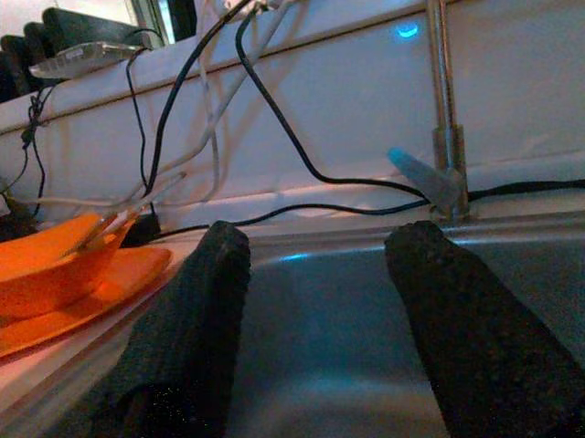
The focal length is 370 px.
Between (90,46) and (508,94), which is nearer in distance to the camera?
(508,94)

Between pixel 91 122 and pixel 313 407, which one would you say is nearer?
pixel 313 407

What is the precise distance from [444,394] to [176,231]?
451 millimetres

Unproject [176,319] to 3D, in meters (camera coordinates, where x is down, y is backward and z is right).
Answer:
(0.018, -0.064, -0.020)

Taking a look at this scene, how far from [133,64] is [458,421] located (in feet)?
1.60

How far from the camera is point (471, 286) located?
0.07 metres

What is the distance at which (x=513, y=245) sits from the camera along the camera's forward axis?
11.48 inches

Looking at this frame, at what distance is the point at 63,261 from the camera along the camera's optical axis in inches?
11.69

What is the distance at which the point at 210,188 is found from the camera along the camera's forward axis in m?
0.48

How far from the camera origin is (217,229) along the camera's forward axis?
96 mm

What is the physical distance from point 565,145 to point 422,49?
160mm

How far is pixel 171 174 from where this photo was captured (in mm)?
474

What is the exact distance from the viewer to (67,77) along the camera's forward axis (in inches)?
18.43

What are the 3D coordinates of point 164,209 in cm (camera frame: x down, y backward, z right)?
(-0.7, -51.2, -17.7)

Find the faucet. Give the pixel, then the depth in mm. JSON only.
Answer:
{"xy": [443, 137], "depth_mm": 321}

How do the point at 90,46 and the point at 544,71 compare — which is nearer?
the point at 544,71

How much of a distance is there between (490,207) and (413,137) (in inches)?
3.90

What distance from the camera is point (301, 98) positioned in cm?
40.0
